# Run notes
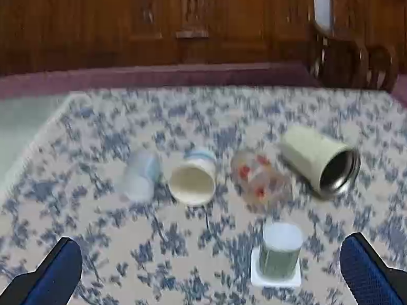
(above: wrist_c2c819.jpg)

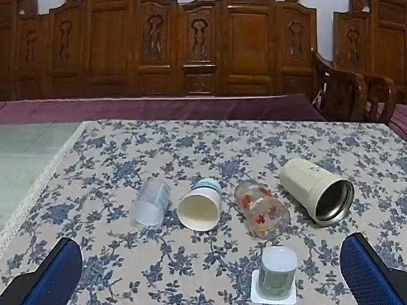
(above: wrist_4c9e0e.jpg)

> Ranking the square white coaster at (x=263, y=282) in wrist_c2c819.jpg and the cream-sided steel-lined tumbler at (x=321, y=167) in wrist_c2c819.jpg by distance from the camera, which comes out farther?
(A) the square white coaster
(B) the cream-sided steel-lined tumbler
(B) the cream-sided steel-lined tumbler
